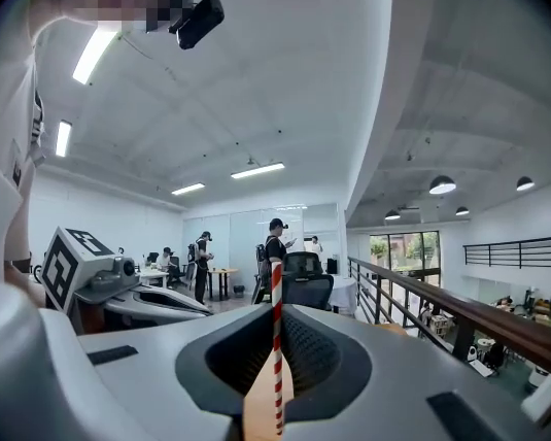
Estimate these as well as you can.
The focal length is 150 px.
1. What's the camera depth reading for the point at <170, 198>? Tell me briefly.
4.64m, roughly.
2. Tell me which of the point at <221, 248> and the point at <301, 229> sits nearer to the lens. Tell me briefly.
The nearer one is the point at <301, 229>.
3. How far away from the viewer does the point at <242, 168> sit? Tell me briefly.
4.32m, roughly.
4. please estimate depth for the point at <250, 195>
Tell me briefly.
Around 4.41m.
